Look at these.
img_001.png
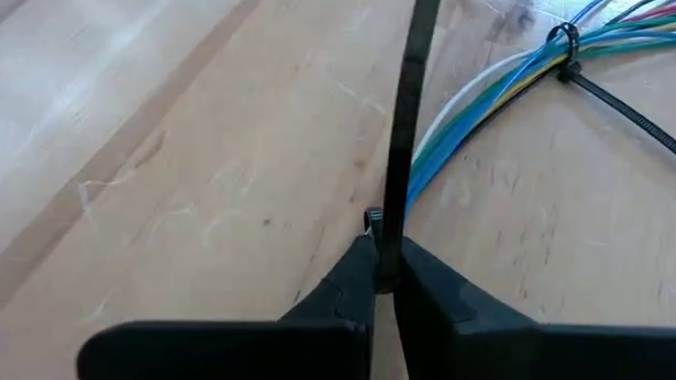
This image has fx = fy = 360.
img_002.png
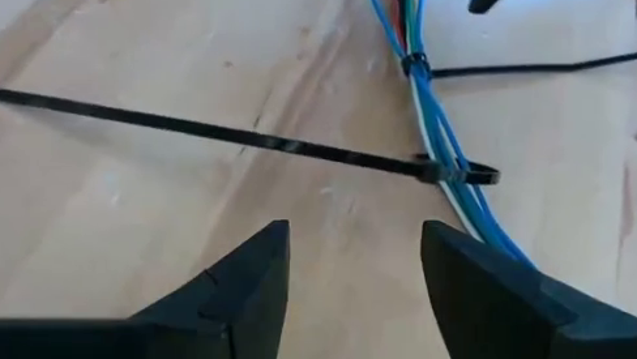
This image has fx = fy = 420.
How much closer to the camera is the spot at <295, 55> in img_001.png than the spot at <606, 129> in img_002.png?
6.7 cm.
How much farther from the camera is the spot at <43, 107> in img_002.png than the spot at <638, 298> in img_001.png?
3.6 cm.
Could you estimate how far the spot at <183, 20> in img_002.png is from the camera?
18.1 cm.
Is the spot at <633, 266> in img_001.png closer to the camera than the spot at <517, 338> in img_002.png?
No.
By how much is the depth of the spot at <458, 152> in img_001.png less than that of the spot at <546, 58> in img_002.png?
9.8 cm.
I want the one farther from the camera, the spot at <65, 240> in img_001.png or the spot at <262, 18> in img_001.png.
The spot at <262, 18> in img_001.png.
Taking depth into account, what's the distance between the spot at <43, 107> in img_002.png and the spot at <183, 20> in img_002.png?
6.8 cm.
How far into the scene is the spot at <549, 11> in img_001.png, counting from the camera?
17.6 cm.
